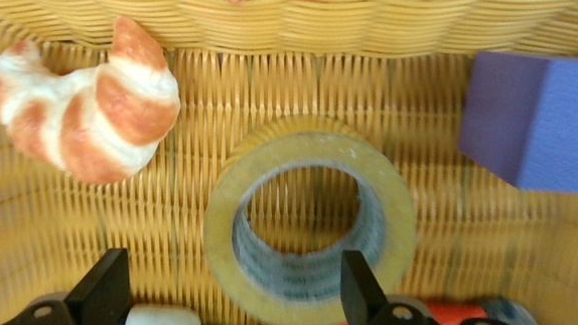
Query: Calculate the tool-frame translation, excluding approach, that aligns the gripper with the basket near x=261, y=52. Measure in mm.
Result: 12 mm to the right, then 101 mm up
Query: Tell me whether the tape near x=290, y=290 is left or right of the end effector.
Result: Right
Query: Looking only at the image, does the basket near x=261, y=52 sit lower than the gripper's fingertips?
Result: No
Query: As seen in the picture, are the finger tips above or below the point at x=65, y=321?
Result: Above
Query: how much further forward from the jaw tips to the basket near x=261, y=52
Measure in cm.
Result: 7.8 cm
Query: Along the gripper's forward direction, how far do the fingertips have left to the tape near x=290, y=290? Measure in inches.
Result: 2.3 in
